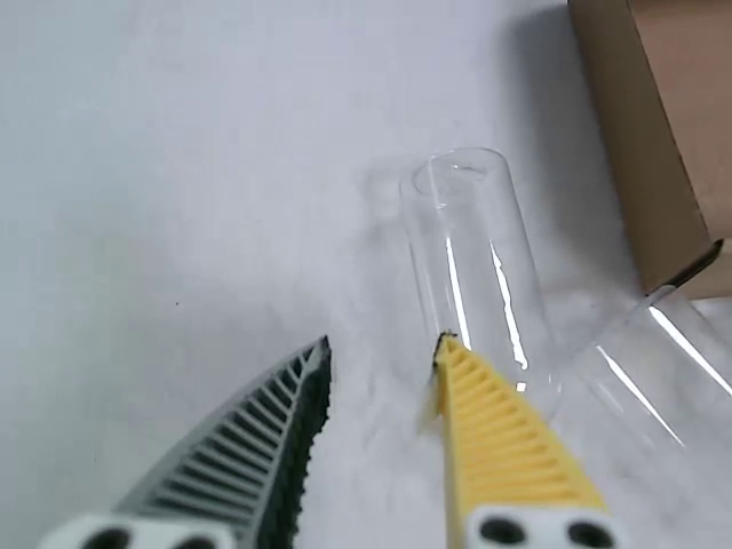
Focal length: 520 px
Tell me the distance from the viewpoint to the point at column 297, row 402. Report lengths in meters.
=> roughly 0.105 m
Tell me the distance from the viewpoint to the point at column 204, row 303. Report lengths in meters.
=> roughly 0.212 m
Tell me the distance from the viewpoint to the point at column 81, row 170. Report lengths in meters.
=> roughly 0.246 m
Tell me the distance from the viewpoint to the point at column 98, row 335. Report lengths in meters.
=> roughly 0.212 m
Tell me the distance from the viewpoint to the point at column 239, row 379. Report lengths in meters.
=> roughly 0.198 m
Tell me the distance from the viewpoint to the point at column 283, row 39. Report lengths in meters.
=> roughly 0.264 m
